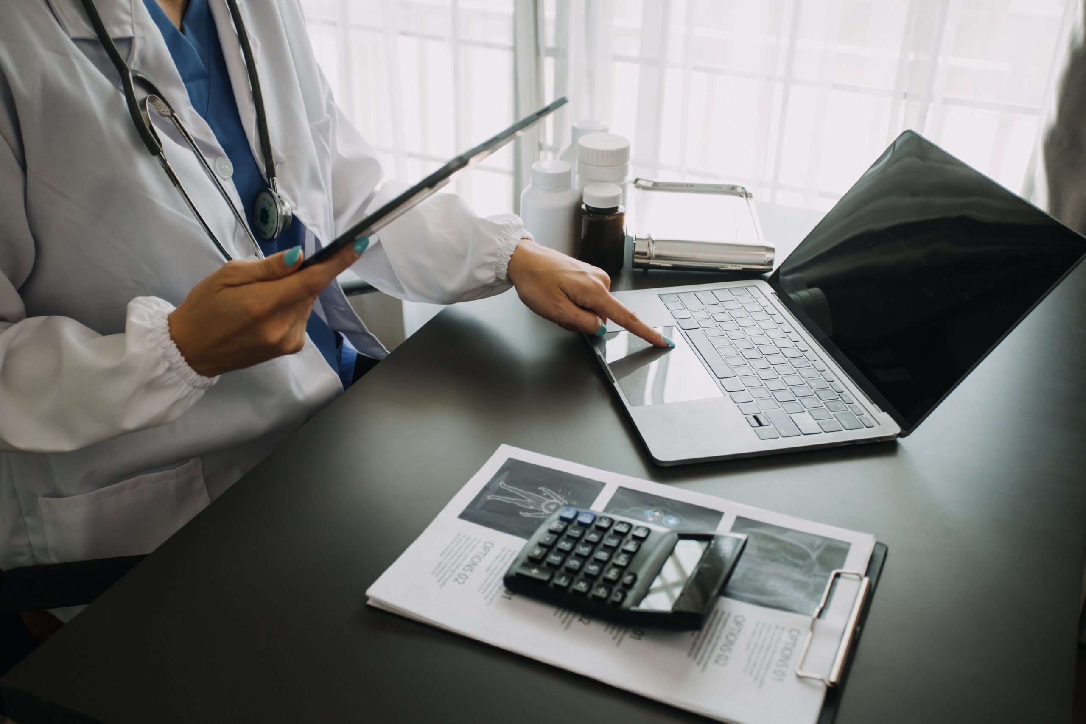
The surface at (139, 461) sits 83.5cm from the camera.
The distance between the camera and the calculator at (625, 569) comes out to 61.0cm.
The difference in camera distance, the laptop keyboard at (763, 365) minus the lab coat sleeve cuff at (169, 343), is 11.5cm.
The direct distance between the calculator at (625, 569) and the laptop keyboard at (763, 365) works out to 31.5cm.
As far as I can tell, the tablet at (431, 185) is 63.6cm from the camera.
